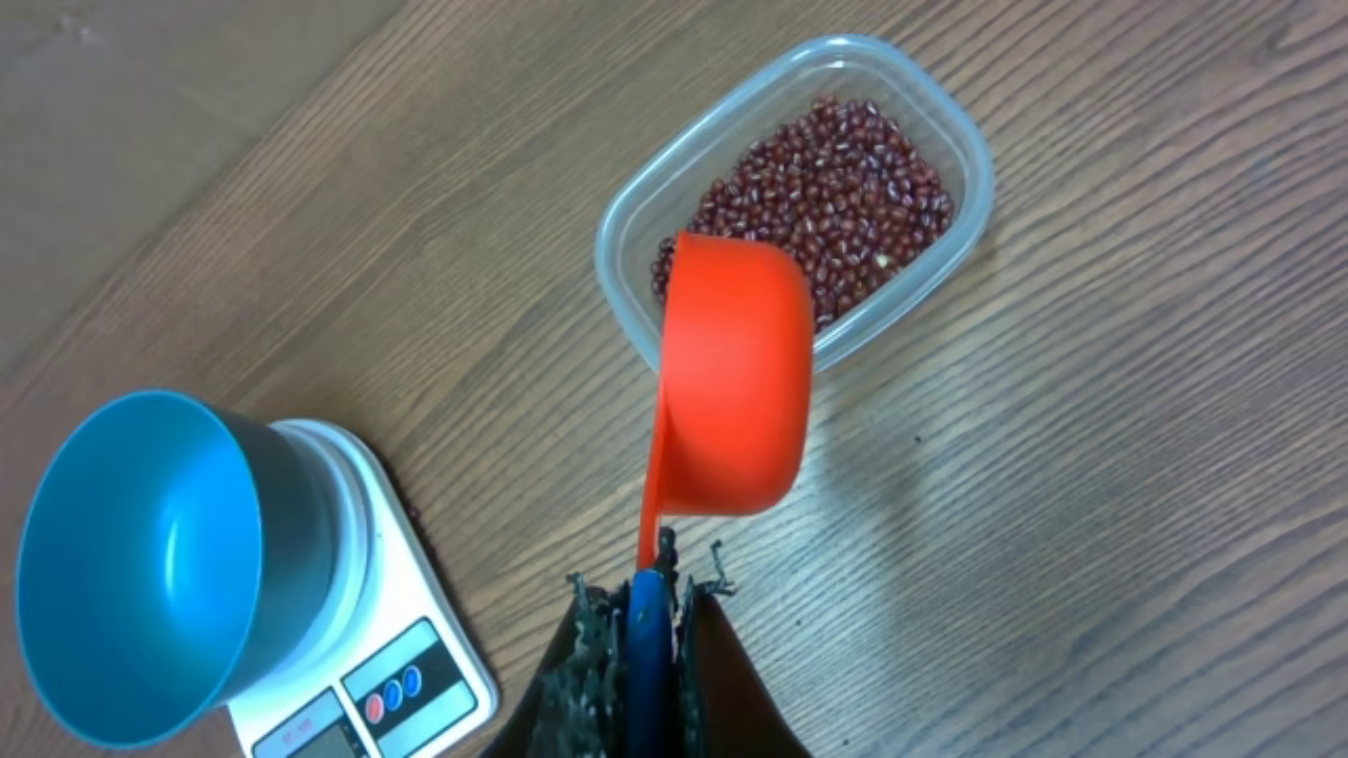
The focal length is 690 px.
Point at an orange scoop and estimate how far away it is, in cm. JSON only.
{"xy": [738, 346], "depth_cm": 12.0}
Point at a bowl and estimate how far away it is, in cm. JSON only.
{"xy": [854, 66], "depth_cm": 28.9}
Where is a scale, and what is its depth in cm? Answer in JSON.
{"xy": [382, 691], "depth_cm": 36.5}
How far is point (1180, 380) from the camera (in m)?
0.289
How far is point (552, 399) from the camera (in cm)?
38.4
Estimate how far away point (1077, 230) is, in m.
0.311
